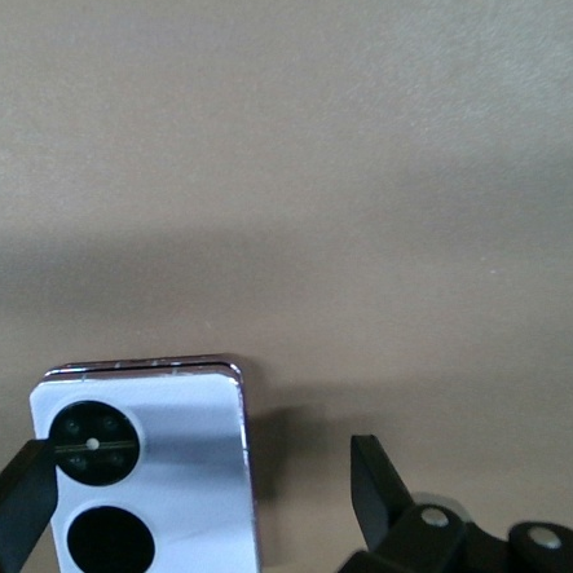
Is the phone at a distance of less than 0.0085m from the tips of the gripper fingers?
no
